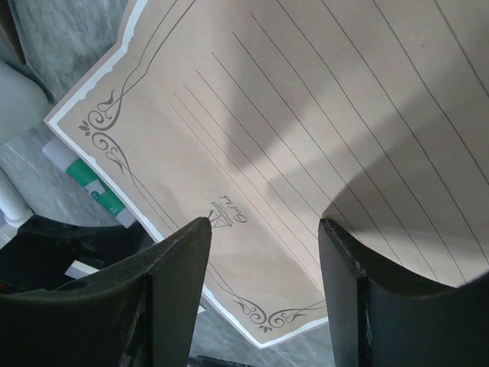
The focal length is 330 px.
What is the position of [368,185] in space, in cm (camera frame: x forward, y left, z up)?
(11.9, -4.6, -0.1)

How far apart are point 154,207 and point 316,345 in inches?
6.39

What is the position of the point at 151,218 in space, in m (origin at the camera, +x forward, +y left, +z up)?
(0.217, 0.058, -0.022)

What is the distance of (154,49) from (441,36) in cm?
10.8

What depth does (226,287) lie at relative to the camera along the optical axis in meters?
0.205

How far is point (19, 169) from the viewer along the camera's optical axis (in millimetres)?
418

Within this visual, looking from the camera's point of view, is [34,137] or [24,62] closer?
[24,62]

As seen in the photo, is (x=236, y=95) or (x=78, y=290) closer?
(x=78, y=290)

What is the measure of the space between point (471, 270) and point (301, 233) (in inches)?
2.88

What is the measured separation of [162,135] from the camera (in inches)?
6.66

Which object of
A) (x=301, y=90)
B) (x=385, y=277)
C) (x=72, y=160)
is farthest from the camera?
(x=72, y=160)

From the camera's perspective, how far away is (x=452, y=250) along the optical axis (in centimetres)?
11.5

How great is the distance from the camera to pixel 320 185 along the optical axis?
0.134 metres

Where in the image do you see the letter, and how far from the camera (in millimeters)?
[406,114], 93 millimeters

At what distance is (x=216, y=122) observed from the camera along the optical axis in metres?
0.146

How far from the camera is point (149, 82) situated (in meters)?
0.153

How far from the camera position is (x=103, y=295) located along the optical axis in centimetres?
6.5

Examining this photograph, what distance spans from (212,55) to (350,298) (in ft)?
0.312
